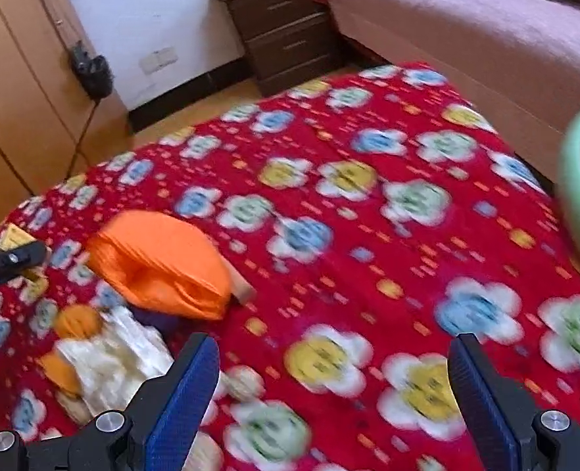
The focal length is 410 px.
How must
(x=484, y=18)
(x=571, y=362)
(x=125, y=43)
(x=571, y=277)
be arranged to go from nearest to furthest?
(x=571, y=362) < (x=571, y=277) < (x=484, y=18) < (x=125, y=43)

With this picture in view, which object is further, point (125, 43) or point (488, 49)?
point (125, 43)

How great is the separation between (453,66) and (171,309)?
3.117ft

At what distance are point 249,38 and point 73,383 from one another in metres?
1.61

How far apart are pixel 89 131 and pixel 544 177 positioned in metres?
1.40

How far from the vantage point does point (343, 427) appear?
0.516 ft

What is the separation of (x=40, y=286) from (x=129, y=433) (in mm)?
309

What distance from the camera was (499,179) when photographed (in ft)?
0.71

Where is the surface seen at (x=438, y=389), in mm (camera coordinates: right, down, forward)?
(60, 65, 152)

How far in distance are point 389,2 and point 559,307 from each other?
3.782 feet

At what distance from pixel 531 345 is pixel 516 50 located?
717 mm

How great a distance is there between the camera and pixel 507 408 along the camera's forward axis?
73 millimetres

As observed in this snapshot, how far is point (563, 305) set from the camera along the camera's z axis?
148 millimetres

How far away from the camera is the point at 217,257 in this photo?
21.9 centimetres

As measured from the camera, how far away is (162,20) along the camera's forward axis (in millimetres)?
1672

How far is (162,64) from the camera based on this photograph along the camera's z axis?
1.81 meters

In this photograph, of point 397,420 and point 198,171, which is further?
point 198,171

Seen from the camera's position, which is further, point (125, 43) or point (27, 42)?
point (125, 43)

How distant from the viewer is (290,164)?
305 mm

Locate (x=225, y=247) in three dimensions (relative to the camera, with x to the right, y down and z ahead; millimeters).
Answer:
(-42, 8, 264)

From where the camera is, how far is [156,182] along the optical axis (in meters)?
0.36

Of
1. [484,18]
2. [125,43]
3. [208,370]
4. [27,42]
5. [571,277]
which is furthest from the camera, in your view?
[125,43]

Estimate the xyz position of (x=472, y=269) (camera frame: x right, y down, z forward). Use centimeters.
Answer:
(8.9, 1.7, 18.5)
